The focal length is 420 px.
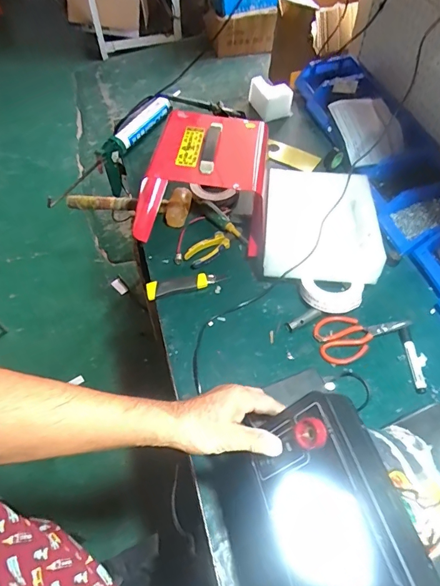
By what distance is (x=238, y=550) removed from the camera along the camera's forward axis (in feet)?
2.014

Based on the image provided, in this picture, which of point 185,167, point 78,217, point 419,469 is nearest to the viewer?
point 419,469

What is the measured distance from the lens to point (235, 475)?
2.188 ft

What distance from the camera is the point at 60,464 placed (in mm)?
1325

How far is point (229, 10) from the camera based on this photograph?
242.7cm

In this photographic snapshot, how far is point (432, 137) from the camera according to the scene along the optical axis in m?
1.017

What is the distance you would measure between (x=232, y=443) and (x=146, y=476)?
1.009m

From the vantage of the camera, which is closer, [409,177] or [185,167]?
[185,167]

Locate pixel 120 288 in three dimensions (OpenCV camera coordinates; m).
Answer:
(-0.412, -0.019, 1.740)

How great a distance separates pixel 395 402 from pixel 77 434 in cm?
56.4

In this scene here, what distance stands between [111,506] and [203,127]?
44.68 inches

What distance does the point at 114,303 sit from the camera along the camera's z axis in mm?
1697

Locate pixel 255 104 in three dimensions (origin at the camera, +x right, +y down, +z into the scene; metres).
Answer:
(0.109, -0.581, 1.297)

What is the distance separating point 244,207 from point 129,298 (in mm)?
831

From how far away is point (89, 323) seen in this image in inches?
64.29

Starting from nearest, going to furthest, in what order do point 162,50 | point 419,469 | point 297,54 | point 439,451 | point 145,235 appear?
point 419,469, point 439,451, point 145,235, point 297,54, point 162,50

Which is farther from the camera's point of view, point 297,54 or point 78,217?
point 78,217

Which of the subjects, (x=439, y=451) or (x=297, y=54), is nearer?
(x=439, y=451)

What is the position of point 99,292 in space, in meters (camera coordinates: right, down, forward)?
(-0.497, -0.004, 1.729)

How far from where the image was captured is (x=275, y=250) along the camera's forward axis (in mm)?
878

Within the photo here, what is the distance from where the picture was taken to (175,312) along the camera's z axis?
2.765ft

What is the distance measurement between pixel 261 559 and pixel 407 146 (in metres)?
0.966

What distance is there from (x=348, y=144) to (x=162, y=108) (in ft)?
1.704
